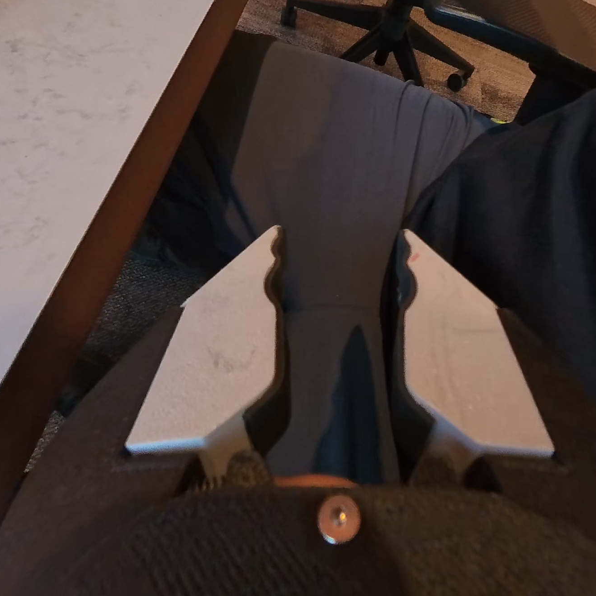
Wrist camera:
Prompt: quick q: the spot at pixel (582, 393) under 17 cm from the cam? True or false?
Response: true

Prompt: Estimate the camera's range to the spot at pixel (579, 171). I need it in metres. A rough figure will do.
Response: 0.13

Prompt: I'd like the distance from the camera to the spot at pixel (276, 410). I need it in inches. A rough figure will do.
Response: 3

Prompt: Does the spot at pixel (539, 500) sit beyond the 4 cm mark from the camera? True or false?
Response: true

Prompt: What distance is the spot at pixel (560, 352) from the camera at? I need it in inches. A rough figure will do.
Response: 5

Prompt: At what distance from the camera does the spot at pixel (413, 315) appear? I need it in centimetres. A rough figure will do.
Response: 9

